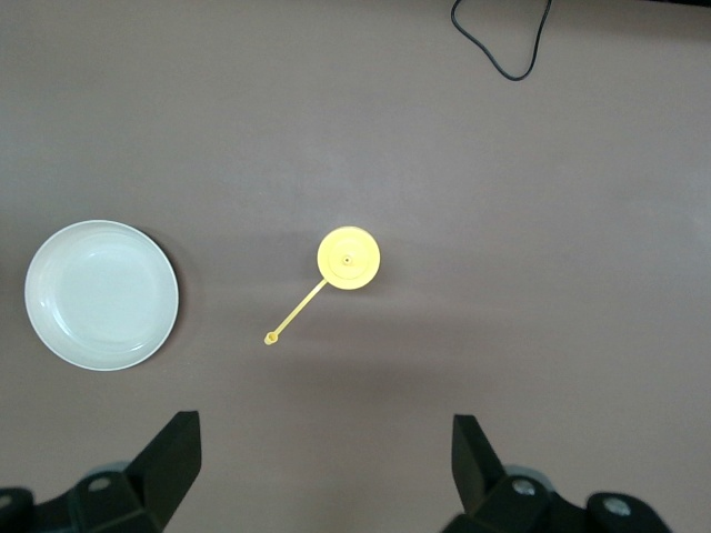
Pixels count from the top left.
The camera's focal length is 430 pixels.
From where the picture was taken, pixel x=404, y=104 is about 57.1 centimetres away.
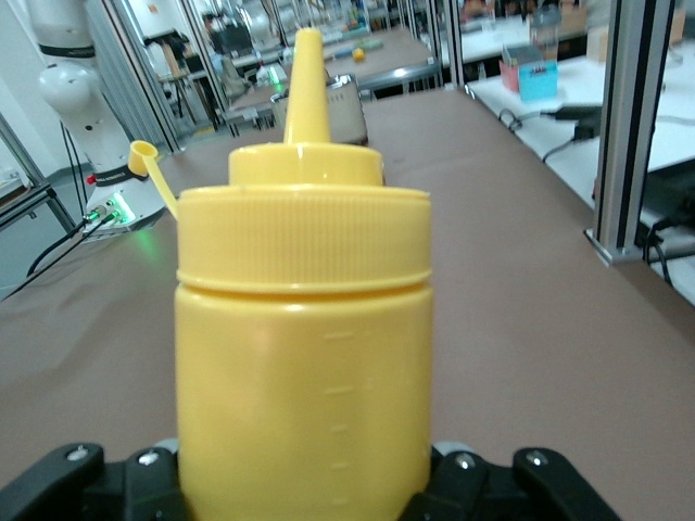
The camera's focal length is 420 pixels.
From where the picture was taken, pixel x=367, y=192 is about 7.4 centimetres away.
